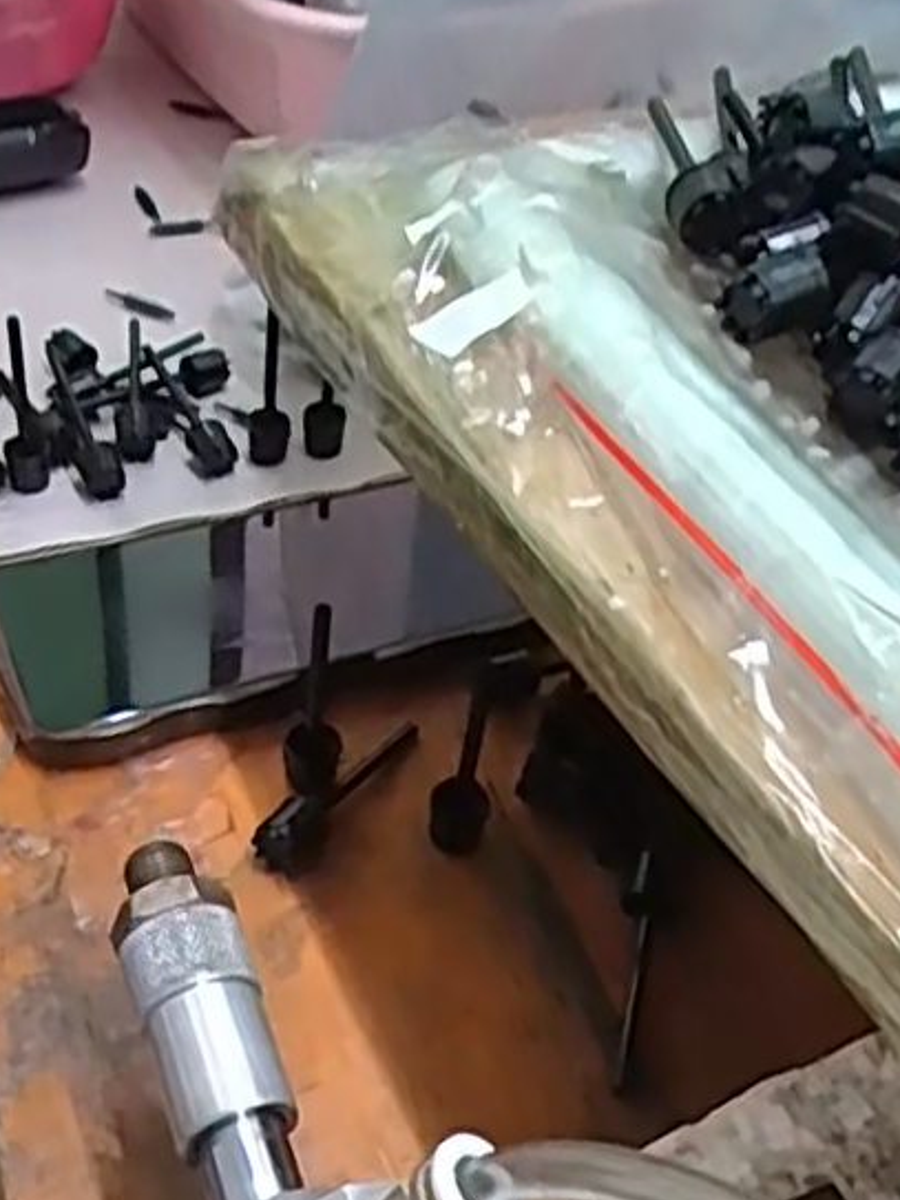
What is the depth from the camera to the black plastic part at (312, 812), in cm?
35.8
